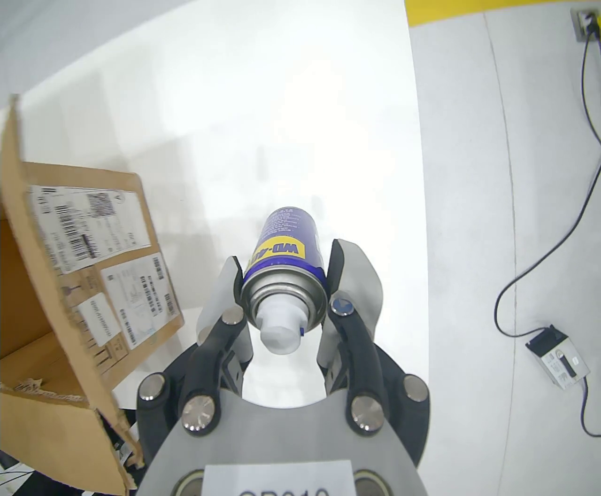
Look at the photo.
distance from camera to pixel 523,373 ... 831 mm
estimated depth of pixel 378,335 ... 304 mm
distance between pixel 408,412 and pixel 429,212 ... 874 mm
